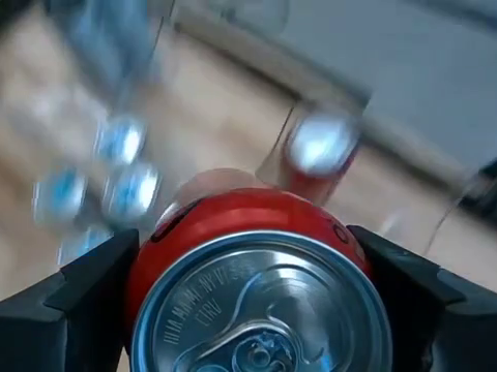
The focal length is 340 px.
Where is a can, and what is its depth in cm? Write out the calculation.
Position in the image: (253, 299)
Edges: (128, 280), (369, 280)
Apparent size = 369 - 128 = 241 px
Physical size ≈ 5.5 cm
Depth = focal length * physical size / apparent size = 340 * 5.5 / 241 = 7.8 cm
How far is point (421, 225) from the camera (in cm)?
38.1
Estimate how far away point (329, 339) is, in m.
0.07
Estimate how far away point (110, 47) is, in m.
0.41
